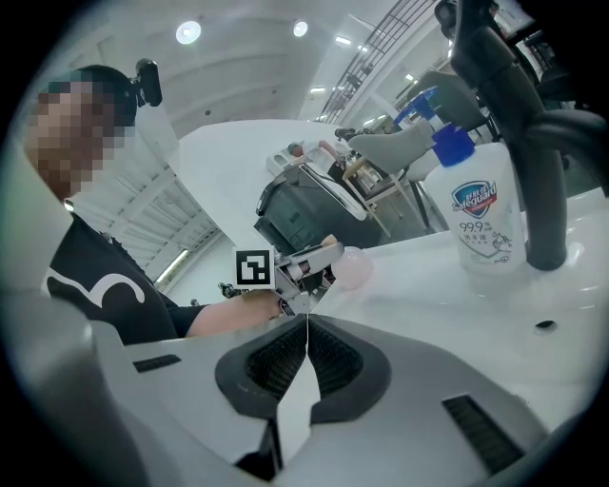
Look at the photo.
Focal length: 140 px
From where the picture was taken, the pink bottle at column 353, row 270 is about 10.1 in away.
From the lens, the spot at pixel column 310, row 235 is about 46.0 in away.
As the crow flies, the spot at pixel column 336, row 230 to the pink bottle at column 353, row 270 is 36.0 in.
